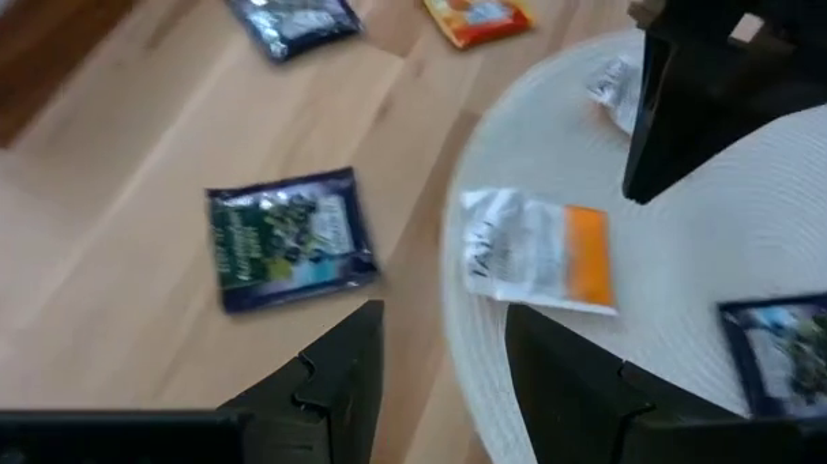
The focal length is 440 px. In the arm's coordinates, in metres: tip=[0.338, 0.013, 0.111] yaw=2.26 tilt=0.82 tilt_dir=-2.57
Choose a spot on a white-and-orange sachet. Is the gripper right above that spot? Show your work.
White-and-orange sachet: at (541, 252)
Going straight down, the gripper lands at: (409, 390)
Error right in the picture: about 0.069 m
Error up in the picture: about 0.070 m
Picture right, in the arm's axes = (cos(yaw), sin(yaw)) = (cos(2.26), sin(2.26)) = (-0.636, 0.772)
Picture up, in the arm's axes = (-sin(yaw), cos(yaw)) = (-0.772, -0.636)
Move = error right * picture right + error up * picture up = 0.069 * (-0.636, 0.772) + 0.070 * (-0.772, -0.636) = (-0.098, 0.009) m
Target = tip + move = (0.338, 0.013) + (-0.098, 0.009) = (0.240, 0.022) m
Distance to move = sqrt((-0.098)^2 + 0.009^2) = 0.098 m
Lined up (within 0.02 m)? 0.098 >= 0.02, so no
